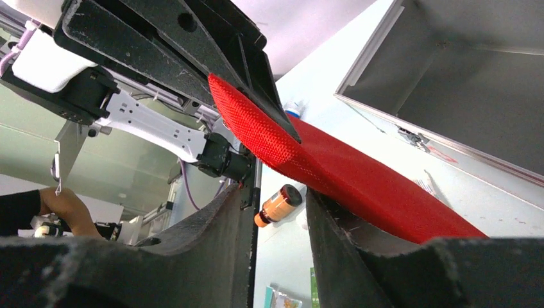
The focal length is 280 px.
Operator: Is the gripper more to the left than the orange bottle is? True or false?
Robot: true
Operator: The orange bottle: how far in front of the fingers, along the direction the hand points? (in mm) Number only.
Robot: 166
